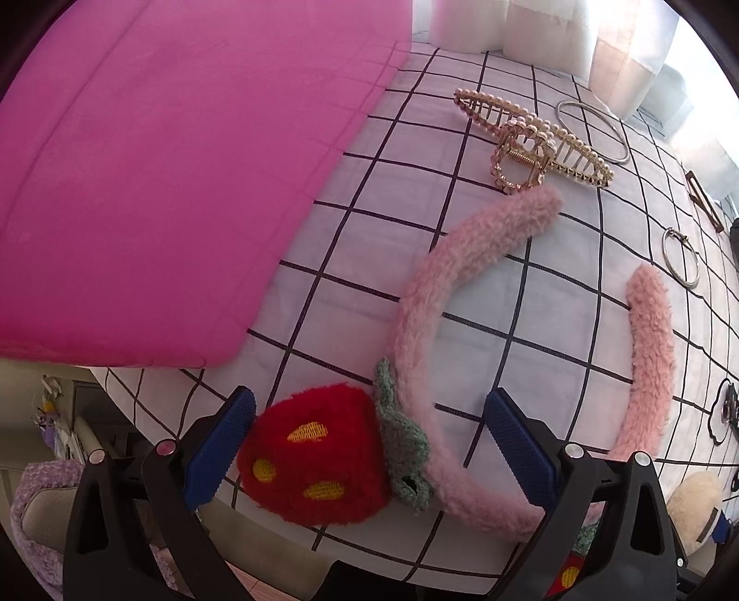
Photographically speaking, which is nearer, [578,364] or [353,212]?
[578,364]

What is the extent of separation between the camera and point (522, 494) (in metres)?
0.094

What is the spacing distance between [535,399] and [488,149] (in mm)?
140

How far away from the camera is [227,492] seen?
0.358ft

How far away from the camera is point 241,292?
0.368 feet

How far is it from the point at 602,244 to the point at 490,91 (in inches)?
5.55

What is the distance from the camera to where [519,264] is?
0.399 feet

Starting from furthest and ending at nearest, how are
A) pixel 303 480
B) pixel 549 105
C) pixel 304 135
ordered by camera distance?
1. pixel 549 105
2. pixel 304 135
3. pixel 303 480

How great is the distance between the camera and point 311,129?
10.7 cm

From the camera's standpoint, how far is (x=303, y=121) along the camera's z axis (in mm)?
98

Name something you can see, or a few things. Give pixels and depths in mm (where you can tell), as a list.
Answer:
- pink fuzzy headband [416, 315]: 96 mm
- pink box [162, 162]

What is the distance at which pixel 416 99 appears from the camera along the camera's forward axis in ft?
0.523

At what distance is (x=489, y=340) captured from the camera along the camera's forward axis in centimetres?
11.5

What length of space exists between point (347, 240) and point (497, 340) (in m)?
0.085

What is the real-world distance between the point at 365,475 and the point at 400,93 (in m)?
0.229

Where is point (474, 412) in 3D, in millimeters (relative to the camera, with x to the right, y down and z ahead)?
(45, 44, 109)

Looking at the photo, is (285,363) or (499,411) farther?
(285,363)

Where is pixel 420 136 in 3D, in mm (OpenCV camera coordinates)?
(32, -105, 149)
